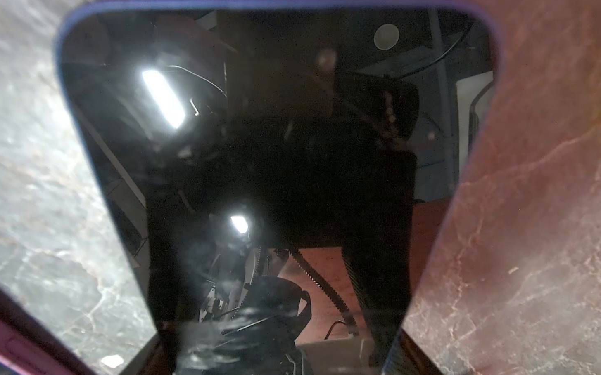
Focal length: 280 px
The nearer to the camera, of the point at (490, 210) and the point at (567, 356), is the point at (490, 210).
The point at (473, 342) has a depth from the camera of 13.5 cm.
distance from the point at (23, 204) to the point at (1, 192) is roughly 0.4 cm
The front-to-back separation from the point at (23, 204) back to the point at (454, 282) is 4.7 cm.
